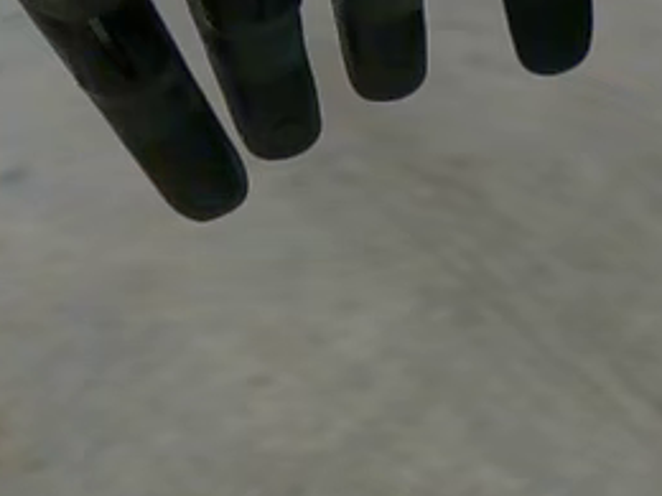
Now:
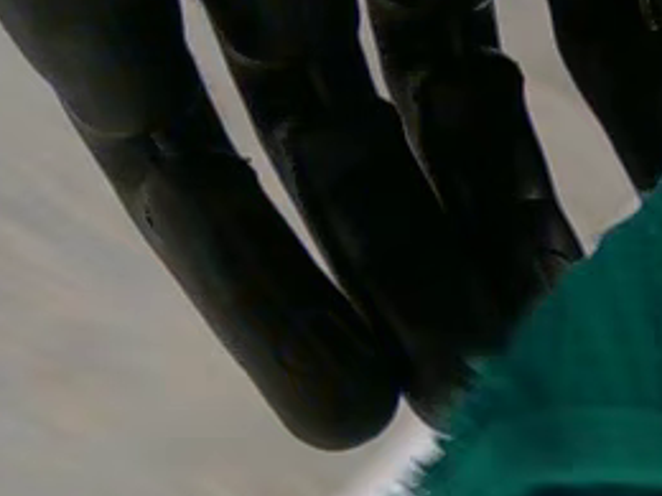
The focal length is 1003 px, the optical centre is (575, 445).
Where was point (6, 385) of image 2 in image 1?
out of view
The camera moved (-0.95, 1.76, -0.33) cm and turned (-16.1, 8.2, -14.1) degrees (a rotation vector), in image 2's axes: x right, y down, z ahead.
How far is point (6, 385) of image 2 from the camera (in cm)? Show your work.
In image 1: out of view, so can't triangulate
Estimated depth ≈ 47.8 cm
